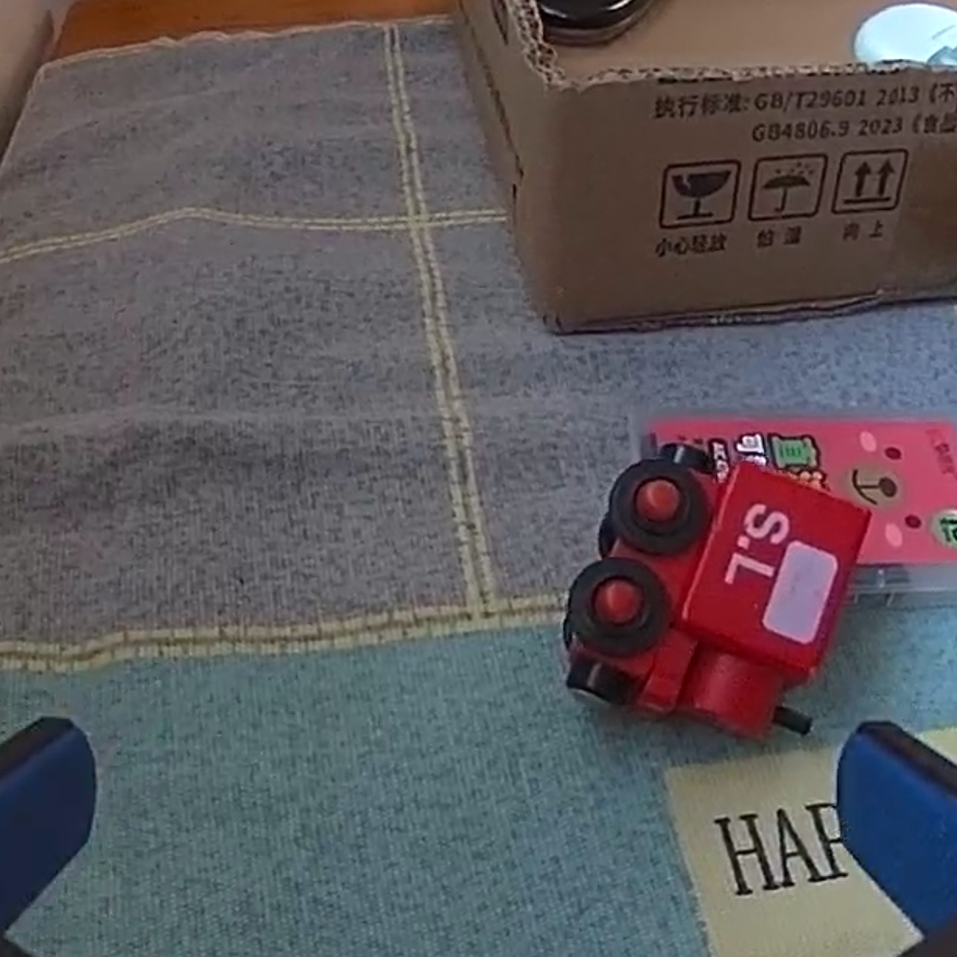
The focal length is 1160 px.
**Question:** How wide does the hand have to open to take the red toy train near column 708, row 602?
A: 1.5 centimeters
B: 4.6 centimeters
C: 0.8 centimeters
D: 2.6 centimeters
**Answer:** B

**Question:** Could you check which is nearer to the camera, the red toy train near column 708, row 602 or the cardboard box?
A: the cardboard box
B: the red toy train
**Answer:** B

